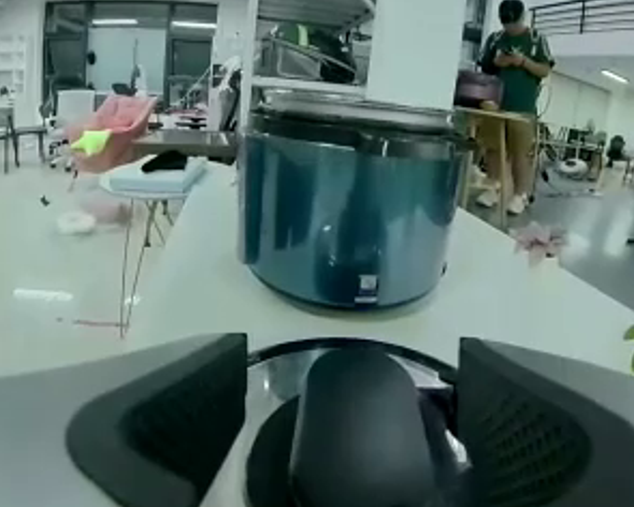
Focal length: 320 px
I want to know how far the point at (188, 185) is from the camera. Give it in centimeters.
99.4
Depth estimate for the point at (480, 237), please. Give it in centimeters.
56.6
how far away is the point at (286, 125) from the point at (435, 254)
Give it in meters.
0.195
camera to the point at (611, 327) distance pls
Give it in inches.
12.4
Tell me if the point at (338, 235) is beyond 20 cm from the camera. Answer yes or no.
Yes
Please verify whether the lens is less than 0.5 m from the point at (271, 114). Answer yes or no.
Yes
